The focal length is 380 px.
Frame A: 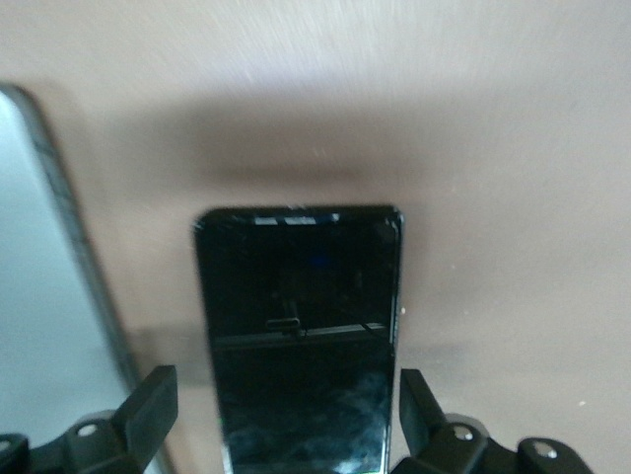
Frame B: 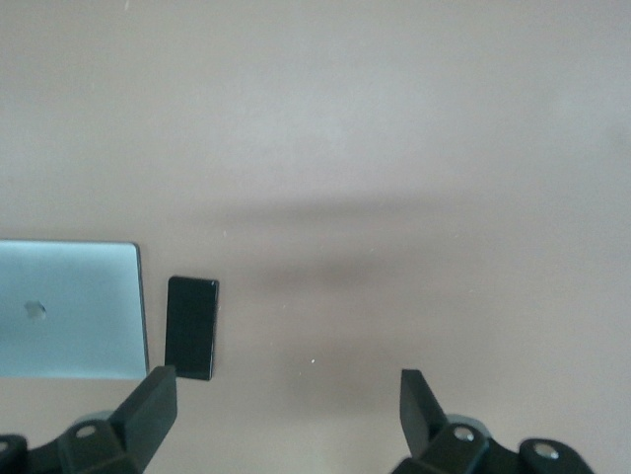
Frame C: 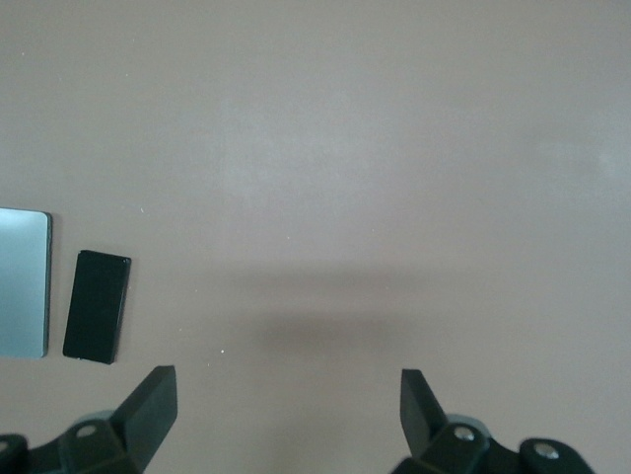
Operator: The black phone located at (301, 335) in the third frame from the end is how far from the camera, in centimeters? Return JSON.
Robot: {"result_cm": 13.7}
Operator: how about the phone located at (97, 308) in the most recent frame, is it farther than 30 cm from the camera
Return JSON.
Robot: {"result": true}
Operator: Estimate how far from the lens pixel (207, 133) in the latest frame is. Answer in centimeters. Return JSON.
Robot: {"result_cm": 53.5}
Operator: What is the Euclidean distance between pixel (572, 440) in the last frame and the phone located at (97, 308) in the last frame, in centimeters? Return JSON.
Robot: {"result_cm": 74.7}
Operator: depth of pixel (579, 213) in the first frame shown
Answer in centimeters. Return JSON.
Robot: {"result_cm": 13.3}
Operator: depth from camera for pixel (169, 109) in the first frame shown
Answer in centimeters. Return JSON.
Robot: {"result_cm": 12.4}
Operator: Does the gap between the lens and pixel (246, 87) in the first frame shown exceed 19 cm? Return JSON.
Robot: {"result": false}
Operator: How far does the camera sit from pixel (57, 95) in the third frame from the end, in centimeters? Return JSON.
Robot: {"result_cm": 12.3}
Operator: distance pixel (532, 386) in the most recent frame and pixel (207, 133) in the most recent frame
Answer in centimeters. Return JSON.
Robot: {"result_cm": 61.4}
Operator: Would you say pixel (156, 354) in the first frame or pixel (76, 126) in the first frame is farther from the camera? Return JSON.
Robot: {"result": "pixel (156, 354) in the first frame"}
